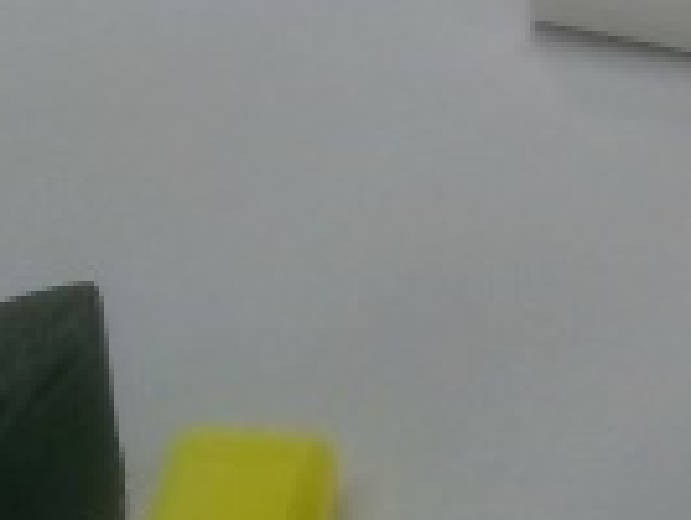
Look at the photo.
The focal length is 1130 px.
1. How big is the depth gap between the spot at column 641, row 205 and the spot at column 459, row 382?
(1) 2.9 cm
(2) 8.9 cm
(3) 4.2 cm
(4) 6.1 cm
1
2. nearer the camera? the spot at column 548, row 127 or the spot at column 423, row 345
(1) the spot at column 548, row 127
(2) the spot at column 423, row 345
2
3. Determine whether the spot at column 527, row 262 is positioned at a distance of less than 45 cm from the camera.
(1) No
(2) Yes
2
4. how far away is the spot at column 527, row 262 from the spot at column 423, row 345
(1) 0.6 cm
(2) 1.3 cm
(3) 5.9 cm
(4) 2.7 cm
4
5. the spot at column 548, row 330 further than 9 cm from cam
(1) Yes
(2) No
1
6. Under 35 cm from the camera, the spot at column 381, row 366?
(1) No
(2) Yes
2
